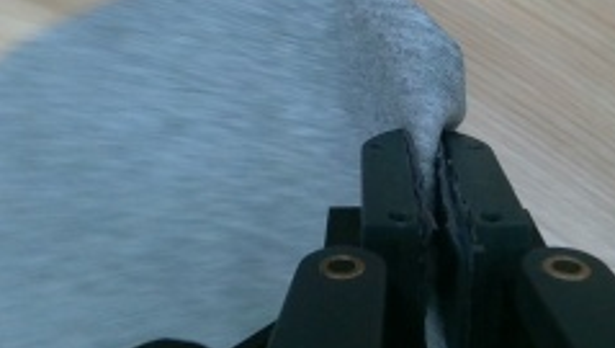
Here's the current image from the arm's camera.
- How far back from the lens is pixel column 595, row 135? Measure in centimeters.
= 13.9
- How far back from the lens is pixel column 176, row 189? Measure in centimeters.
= 15.9
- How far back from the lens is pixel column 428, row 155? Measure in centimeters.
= 10.4
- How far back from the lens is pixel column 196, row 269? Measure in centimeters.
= 14.6
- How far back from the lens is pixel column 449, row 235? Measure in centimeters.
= 8.7
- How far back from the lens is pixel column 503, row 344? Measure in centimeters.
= 7.6
